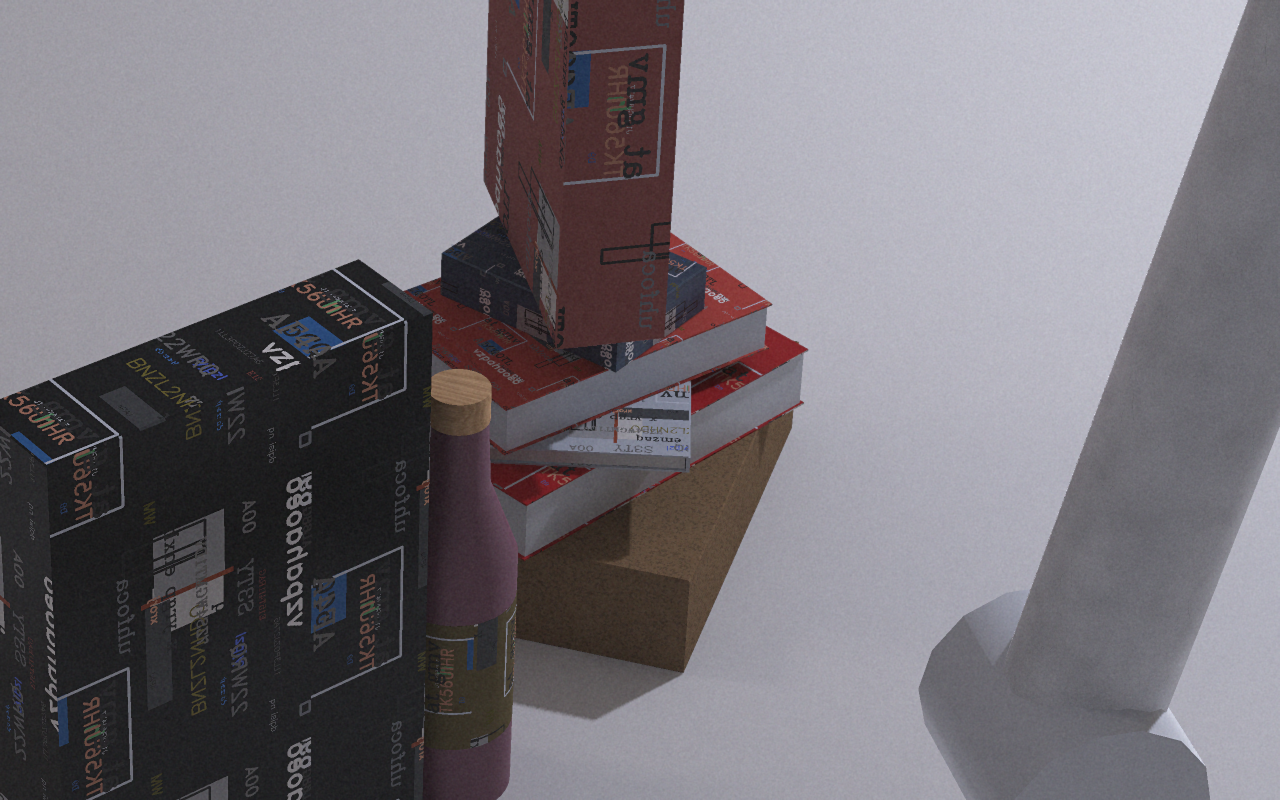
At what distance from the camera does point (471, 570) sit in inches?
73.67

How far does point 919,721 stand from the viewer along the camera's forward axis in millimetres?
2026

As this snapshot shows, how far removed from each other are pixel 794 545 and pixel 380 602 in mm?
366

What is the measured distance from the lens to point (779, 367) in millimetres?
2123

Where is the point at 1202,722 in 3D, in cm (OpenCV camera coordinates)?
(28.7, 16.4, 203.6)

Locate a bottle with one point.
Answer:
(467, 601)

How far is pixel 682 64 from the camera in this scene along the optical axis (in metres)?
2.575

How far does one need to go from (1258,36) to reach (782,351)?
55.9cm

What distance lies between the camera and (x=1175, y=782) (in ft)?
5.804

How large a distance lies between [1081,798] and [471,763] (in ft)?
1.074

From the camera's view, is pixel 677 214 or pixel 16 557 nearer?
pixel 16 557

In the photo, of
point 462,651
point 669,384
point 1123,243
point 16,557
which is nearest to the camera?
point 16,557

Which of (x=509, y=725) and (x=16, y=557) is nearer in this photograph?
(x=16, y=557)

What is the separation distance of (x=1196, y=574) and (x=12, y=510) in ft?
1.669

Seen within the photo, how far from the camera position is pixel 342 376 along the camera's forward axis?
1753 mm

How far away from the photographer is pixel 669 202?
6.462ft

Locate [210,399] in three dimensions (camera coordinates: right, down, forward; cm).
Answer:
(-18.3, 0.0, 170.7)

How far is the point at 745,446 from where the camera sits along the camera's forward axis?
2117 millimetres
